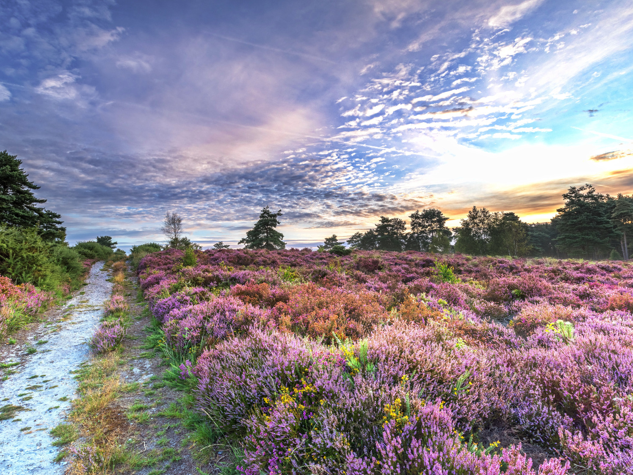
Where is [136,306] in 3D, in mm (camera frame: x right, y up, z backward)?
(-7572, -2925, -11144)

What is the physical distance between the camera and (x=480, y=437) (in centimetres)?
282

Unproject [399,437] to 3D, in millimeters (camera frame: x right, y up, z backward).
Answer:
(625, -1533, -2097)

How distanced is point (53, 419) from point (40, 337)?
5.13 meters

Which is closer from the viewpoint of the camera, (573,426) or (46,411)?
(573,426)

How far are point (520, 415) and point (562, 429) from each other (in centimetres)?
39

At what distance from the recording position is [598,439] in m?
2.35

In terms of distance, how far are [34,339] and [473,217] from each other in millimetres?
73391

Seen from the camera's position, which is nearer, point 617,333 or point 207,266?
point 617,333

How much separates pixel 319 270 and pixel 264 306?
5742mm

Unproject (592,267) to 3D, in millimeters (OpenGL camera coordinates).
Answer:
(14749, -1636, -14890)

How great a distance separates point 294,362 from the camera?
3.42 m

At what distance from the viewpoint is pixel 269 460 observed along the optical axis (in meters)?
2.46

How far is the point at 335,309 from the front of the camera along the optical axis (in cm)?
603

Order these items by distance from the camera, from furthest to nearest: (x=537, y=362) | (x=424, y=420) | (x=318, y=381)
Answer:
1. (x=537, y=362)
2. (x=318, y=381)
3. (x=424, y=420)

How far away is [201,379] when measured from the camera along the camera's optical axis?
4165 millimetres

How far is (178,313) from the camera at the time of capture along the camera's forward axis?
6881 mm

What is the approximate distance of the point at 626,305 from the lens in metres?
6.80

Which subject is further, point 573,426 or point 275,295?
point 275,295

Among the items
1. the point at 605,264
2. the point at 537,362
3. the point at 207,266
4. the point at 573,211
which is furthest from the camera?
the point at 573,211

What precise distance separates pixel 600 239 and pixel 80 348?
70.8m

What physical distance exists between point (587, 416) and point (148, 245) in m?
40.4

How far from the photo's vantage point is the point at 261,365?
3.63 metres
